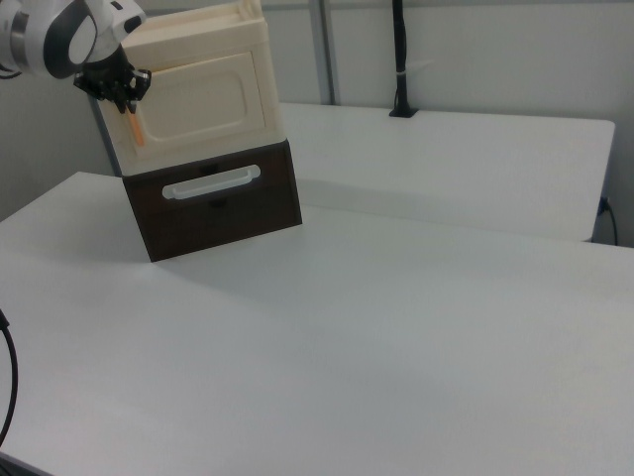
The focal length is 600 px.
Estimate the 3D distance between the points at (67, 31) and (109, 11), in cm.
13.2
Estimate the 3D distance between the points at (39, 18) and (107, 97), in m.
0.300
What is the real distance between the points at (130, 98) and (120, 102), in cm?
3.4
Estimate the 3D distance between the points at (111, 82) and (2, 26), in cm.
25.5
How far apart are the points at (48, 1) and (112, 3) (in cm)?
16.9
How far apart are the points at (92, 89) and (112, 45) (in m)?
0.148
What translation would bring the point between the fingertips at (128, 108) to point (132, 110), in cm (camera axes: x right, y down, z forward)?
1.2, 0.7, -1.4
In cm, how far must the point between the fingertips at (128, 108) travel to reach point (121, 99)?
2.5
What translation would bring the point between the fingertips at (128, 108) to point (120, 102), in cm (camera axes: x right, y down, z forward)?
-0.6, -0.5, -2.7
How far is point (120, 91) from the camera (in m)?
1.043
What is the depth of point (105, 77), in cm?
97.7
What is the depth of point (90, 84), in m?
1.047
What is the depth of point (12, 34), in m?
0.780
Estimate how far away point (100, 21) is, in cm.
88.3
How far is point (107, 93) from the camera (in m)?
1.048
